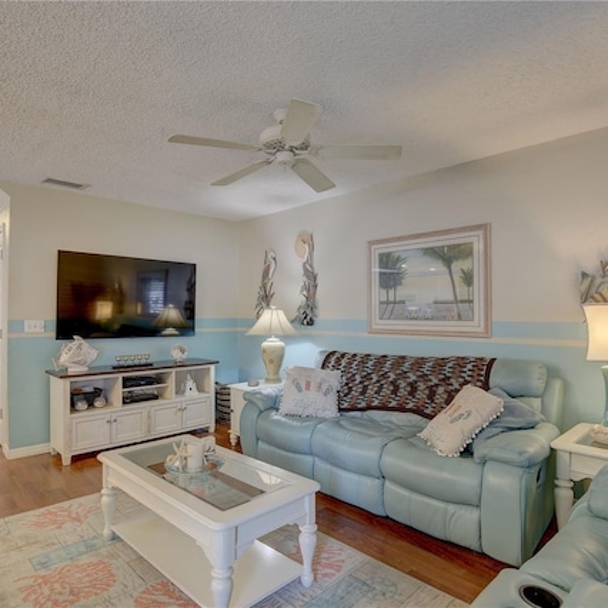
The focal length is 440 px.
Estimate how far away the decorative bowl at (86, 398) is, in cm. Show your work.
Edge pixels: (70, 399), (106, 399)
Actual span: about 32.8 cm
Span in the image = 106 - 70 = 36 px
Depth = focal length * actual span / span in the image = 440 * 32.8 / 36 = 400.9 cm
